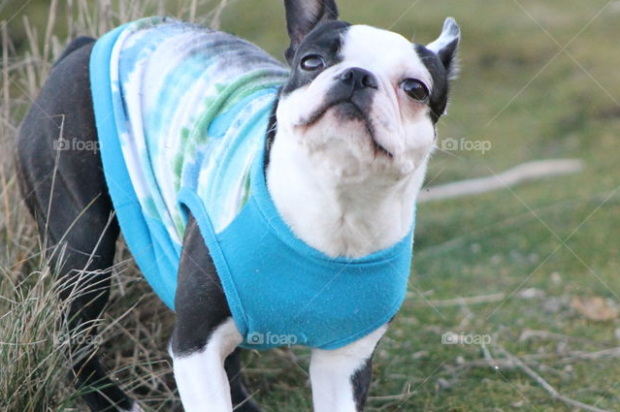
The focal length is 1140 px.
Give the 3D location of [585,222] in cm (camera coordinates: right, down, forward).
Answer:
(132, 8, 553)

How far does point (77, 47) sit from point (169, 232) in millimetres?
826

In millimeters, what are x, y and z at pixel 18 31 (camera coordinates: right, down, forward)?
(-1949, -1169, 7496)

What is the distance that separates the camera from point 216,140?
3.12m

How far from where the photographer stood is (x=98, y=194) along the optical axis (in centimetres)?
335

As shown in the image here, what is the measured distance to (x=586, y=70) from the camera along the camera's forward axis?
25.2 feet

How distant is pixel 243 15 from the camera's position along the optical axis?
7.91 metres

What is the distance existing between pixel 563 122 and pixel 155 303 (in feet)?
12.8

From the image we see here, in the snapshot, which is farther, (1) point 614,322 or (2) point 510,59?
(2) point 510,59

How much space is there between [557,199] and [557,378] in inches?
73.5

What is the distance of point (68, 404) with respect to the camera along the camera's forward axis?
3.31m

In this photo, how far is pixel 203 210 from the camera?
2.89 m

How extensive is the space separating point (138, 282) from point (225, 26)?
3911 millimetres

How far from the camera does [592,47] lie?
8177 mm

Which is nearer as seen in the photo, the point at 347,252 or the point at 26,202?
the point at 347,252

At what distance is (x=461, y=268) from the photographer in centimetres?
516

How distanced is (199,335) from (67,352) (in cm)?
66

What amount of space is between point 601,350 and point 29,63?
2373 mm

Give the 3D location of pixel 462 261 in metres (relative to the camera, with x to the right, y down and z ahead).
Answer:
(0.69, 0.25, 5.25)

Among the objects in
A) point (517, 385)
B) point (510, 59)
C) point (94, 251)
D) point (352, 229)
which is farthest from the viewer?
point (510, 59)

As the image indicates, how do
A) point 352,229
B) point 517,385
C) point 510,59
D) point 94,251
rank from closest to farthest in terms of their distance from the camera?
1. point 352,229
2. point 94,251
3. point 517,385
4. point 510,59

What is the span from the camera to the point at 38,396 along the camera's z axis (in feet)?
10.2

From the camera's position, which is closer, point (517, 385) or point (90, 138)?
point (90, 138)
